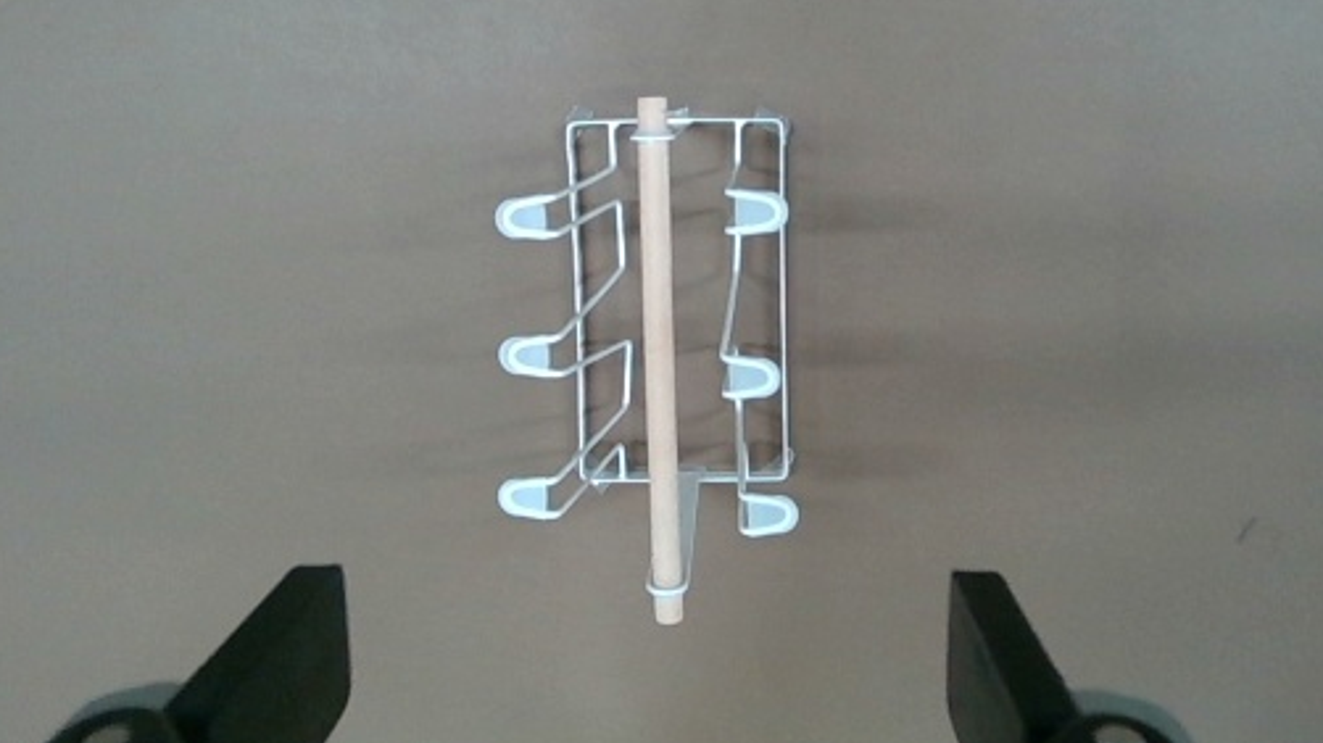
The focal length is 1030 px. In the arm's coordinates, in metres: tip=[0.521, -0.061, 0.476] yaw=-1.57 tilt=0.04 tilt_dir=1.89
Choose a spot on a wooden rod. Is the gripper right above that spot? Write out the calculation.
Wooden rod: pixel (654, 109)
Spot straight below the gripper: (724, 268)
Gap right in the picture ≈ -0.025 m
Gap up in the picture ≈ 0.093 m
Picture right, in the arm's axes = (cos(yaw), sin(yaw)) = (cos(-1.57), sin(-1.57)) = (0.001, -1.000)
Picture up, in the arm's axes = (-sin(yaw), cos(yaw)) = (1.000, 0.001)
Move = gap right * picture right + gap up * picture up = -0.025 * (0.001, -1.000) + 0.093 * (1.000, 0.001) = (0.093, 0.025) m
Goal = tip + move = (0.521, -0.061) + (0.093, 0.025) = (0.614, -0.036) m
Distance to move = sqrt(0.093^2 + 0.025^2) = 0.096 m
Lined up (within 0.02 m)? 0.096 >= 0.02, so no
